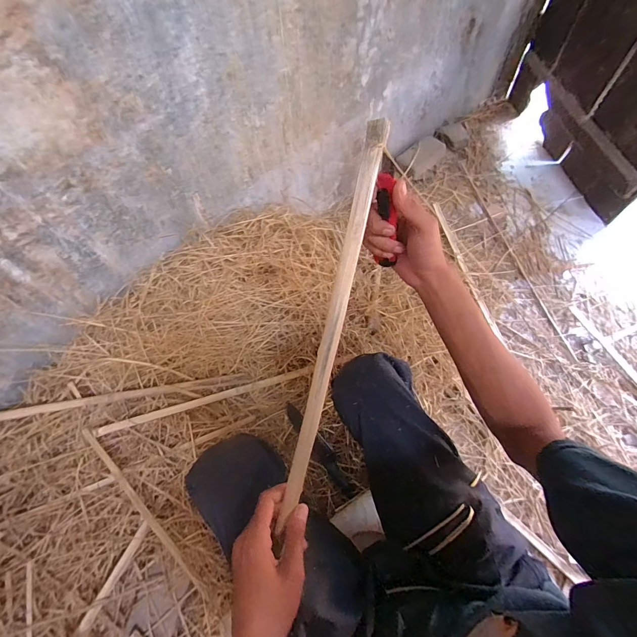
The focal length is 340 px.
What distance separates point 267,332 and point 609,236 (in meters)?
1.212

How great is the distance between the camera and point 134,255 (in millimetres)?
876

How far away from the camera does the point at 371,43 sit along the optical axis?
36.13 inches

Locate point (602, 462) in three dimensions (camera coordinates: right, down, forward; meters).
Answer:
(0.278, 0.141, 0.329)

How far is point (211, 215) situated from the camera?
94.7 cm

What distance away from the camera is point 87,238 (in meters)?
0.761

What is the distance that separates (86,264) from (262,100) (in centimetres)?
58.2

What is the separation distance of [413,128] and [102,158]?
1.141 meters

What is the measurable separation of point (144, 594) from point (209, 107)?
110.2 centimetres

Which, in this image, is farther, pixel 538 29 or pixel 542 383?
pixel 538 29

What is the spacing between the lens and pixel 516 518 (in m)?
0.812

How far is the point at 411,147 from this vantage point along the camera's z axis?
1.365m

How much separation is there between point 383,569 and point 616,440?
0.798 metres

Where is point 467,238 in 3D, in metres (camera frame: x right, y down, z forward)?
(0.547, -0.293, 1.228)

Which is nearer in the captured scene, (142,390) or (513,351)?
(142,390)

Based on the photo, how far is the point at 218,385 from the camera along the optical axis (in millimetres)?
902

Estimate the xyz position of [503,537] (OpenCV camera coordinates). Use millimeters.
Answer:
(261, 308, 472)

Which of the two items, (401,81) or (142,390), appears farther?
(401,81)

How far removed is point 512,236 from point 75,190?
4.288 ft

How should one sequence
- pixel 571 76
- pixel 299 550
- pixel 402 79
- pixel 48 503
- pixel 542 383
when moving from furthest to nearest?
pixel 571 76
pixel 402 79
pixel 542 383
pixel 48 503
pixel 299 550

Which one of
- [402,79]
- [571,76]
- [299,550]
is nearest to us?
[299,550]

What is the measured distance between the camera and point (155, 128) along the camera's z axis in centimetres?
70.4

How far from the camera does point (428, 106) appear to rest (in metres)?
1.301
